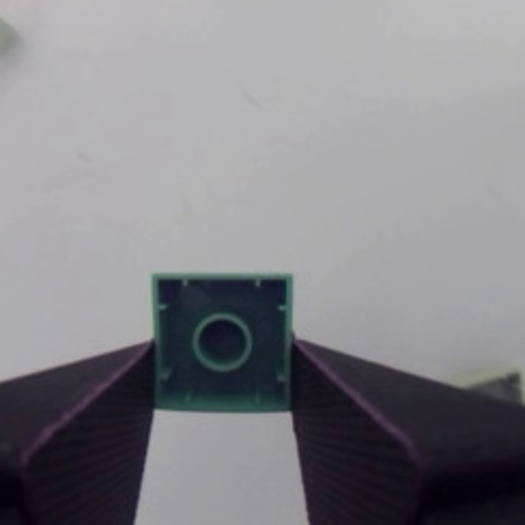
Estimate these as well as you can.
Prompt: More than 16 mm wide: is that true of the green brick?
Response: yep

